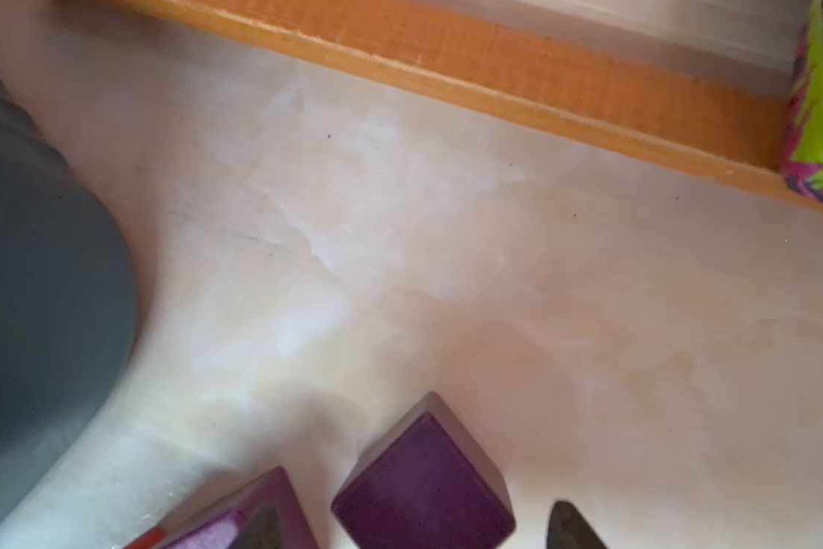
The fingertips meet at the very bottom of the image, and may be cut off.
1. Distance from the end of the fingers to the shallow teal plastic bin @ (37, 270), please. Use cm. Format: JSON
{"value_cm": 8.6}
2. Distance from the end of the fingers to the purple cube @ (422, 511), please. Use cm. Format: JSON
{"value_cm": 1.1}
